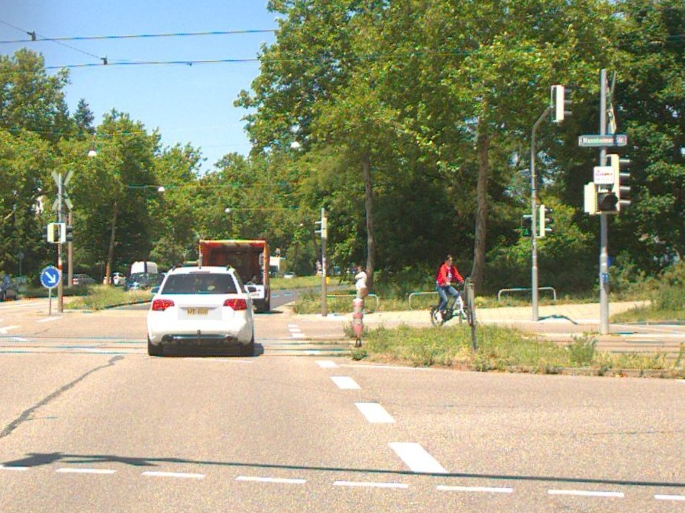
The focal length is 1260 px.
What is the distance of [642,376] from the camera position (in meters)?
16.6

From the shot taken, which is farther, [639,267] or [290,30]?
[290,30]

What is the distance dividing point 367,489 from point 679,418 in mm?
4690

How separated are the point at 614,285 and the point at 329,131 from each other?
11758mm

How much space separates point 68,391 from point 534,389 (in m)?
5.33

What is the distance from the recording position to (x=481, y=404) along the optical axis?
13.1 m

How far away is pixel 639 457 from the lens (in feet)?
32.0

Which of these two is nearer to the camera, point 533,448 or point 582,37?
point 533,448

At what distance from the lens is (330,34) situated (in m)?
51.4

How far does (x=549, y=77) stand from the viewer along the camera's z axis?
40.9 meters

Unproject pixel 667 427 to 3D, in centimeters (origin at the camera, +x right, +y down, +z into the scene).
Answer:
(284, 143, 1147)

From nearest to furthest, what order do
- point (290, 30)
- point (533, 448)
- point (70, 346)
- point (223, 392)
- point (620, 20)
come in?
point (533, 448) → point (223, 392) → point (70, 346) → point (620, 20) → point (290, 30)

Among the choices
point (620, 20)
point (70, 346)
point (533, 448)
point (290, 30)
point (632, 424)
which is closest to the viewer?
point (533, 448)

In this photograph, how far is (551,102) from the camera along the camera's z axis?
40.6 meters

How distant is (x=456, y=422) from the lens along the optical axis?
11.8 metres

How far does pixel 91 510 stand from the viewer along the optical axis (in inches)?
301

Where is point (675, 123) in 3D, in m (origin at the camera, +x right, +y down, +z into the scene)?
(12.32, -4.74, 48.65)

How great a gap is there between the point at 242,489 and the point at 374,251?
192 feet

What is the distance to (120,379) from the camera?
16.0m

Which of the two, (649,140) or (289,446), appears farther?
(649,140)

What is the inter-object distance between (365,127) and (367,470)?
35446 millimetres

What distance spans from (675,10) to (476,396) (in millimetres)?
35316

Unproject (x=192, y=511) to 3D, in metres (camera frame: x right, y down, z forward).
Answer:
(-0.91, 1.47, 7.61)
